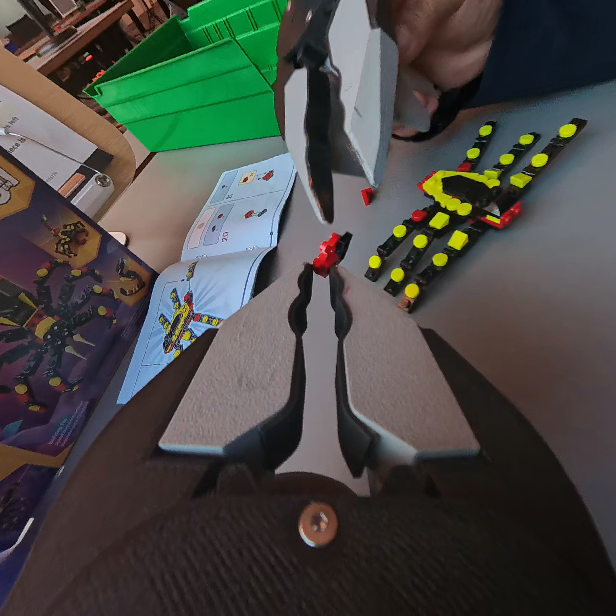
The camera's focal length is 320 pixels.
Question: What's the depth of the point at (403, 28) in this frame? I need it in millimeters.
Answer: About 163 mm.

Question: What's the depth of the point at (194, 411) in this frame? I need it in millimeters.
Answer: About 73 mm.

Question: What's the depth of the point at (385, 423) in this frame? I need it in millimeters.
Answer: About 69 mm.

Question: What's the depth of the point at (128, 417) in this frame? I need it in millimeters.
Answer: About 73 mm.

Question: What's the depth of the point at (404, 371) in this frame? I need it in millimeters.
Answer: About 81 mm.

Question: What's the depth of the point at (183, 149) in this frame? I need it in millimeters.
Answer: About 463 mm.

